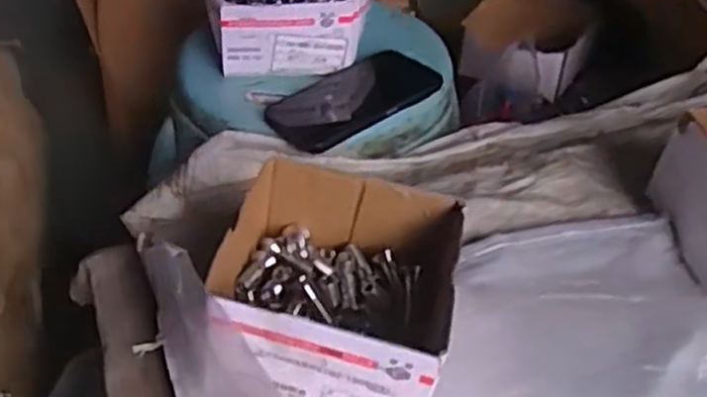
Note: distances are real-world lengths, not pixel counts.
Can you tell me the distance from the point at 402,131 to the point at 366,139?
4.1 cm

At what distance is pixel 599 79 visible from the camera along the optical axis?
44.79 inches

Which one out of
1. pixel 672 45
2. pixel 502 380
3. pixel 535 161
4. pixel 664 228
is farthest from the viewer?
pixel 672 45

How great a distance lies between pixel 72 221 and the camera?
40.26 inches

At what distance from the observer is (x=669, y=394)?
0.507 m

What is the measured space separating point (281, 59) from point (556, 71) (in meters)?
0.439

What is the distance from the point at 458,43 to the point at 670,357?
0.690 metres

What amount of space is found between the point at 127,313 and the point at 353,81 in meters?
0.357

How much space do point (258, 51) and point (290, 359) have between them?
0.402m

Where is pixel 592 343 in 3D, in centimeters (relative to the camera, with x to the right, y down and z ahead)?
(13.9, 8.7, 52.8)

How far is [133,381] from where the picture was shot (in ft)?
1.698

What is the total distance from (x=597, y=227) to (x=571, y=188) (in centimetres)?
5.4

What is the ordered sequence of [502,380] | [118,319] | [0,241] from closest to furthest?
[502,380]
[118,319]
[0,241]

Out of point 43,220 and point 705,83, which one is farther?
point 43,220

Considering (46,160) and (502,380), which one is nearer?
(502,380)

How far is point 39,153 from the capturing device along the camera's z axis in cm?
114.9

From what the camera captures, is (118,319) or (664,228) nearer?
(118,319)

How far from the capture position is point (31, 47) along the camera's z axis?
193.3 centimetres

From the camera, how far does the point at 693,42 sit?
1102 millimetres

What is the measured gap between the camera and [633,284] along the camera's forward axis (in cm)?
58.0

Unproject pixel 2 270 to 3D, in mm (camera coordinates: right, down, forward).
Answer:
(-468, 99, 989)

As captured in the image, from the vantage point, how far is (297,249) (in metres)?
0.546

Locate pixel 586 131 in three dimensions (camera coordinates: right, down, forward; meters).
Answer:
(0.207, -0.064, 0.795)
